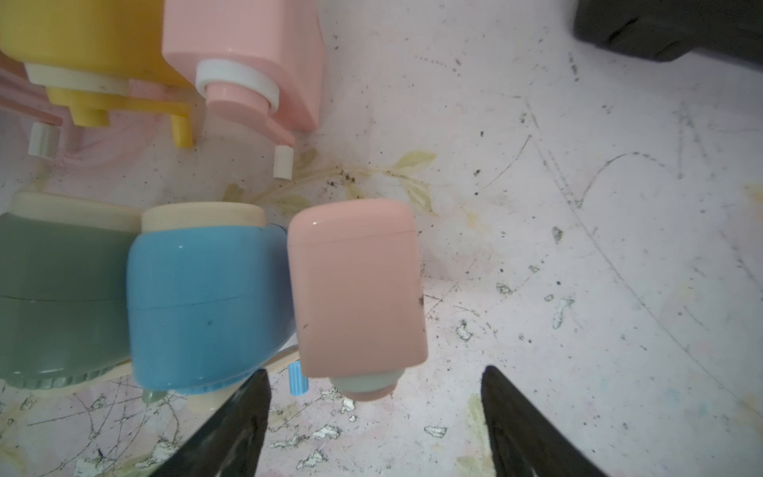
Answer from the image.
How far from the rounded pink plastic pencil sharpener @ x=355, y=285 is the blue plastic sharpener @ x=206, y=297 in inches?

2.2 inches

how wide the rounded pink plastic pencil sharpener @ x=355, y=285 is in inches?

1.9 inches

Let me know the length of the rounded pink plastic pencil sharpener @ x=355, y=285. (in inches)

2.8 inches

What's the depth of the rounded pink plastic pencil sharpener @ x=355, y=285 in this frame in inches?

4.0 inches

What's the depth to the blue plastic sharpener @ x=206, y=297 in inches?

3.9 inches

